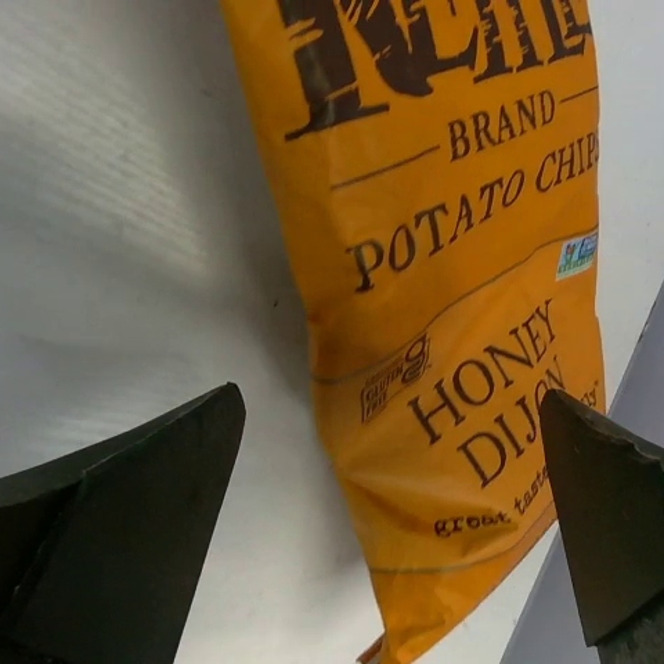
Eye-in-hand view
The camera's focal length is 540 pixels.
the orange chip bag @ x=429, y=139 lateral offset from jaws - Right: 0.4 inches
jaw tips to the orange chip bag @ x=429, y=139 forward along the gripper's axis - 1.8 inches
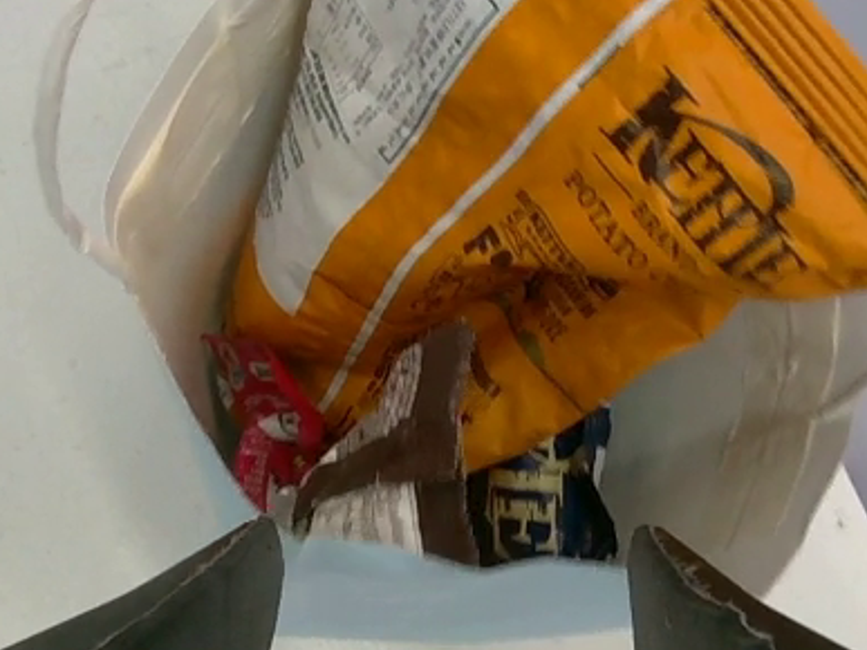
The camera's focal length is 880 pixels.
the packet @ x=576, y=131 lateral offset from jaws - Right: 1.0 inches
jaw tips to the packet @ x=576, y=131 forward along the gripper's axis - 3.8 inches
